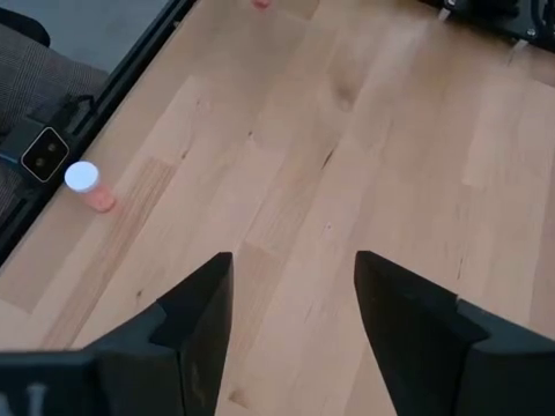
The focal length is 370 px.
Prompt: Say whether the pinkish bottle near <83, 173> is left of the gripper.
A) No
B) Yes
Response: B

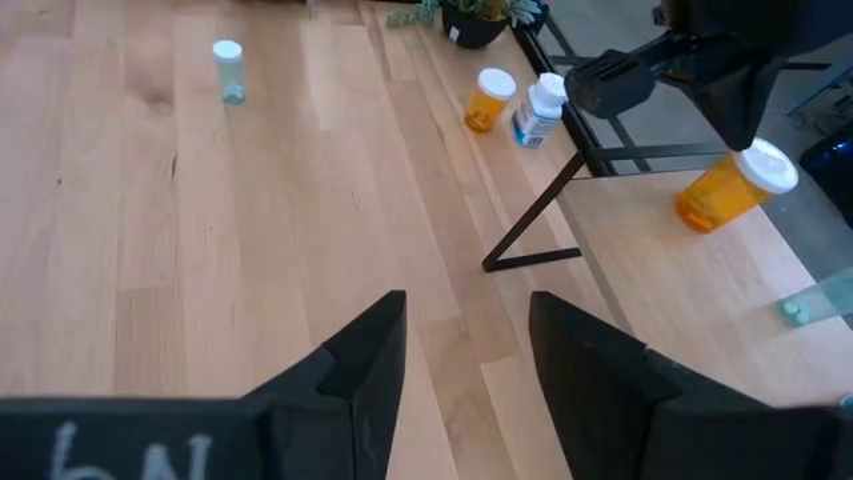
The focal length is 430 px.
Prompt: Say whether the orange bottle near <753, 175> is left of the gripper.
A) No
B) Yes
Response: A

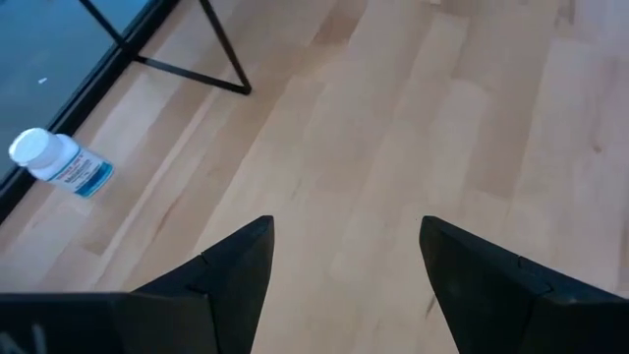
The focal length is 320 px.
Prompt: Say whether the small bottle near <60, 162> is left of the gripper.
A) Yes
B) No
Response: A

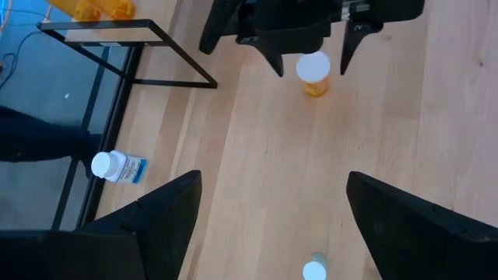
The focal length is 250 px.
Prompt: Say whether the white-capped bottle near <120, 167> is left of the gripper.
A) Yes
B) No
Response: A

